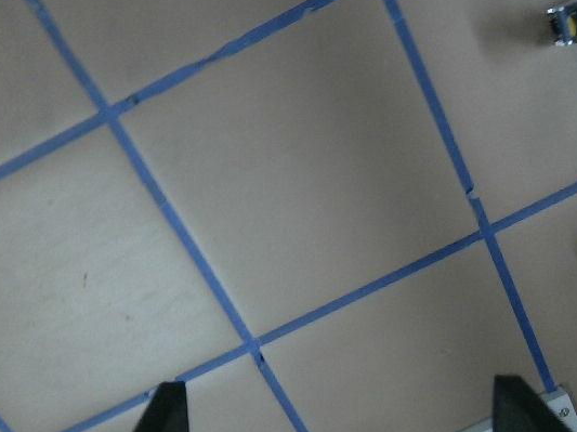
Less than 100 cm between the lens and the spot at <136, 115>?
Yes
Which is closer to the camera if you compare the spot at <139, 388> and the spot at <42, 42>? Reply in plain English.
Of the spot at <139, 388> and the spot at <42, 42>, the lower depth value goes to the spot at <42, 42>.
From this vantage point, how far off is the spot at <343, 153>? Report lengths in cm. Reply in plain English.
The z-distance from the camera to the spot at <343, 153> is 41.8 cm.
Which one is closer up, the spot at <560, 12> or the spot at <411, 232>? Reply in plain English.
The spot at <560, 12> and the spot at <411, 232> differ in depth, and the closer of them is the spot at <560, 12>.
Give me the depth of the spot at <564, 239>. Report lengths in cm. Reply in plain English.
From where the picture was taken, the spot at <564, 239> is about 45.1 cm away.
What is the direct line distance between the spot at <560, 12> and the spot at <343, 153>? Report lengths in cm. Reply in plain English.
The distance of the spot at <560, 12> from the spot at <343, 153> is about 19.5 cm.
